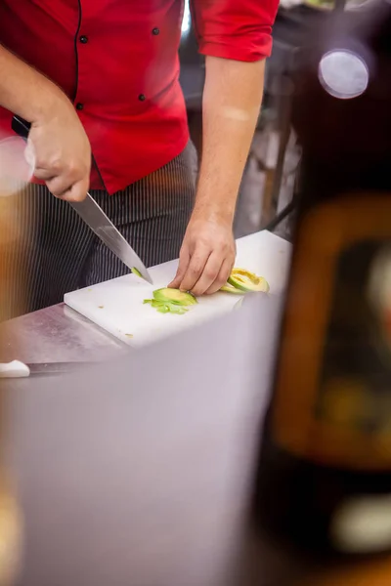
Q: need distance the knife at (x=98, y=220) to the white cutting board at (x=153, y=324)
In m, please.
A: They're about 0.19 metres apart.
